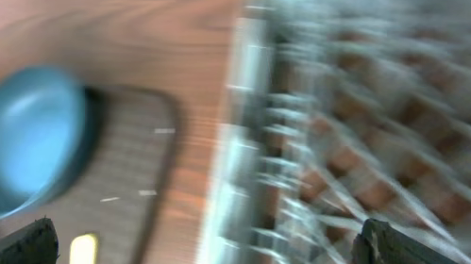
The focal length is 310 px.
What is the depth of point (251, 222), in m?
0.267
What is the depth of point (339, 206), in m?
0.262
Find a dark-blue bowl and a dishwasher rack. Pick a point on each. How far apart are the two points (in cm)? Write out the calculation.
Dark-blue bowl: pixel (24, 154), depth ≈ 42.4 cm
Dishwasher rack: pixel (363, 136), depth ≈ 27.7 cm
Difference in the image plane ≈ 39.6 cm
Depth difference = 42.4 − 27.7 = 14.7 cm
Distance = √(difference in the image plane² + depth difference²) = √(39.6² + 14.7²) = 42.2 cm
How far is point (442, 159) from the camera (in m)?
0.250
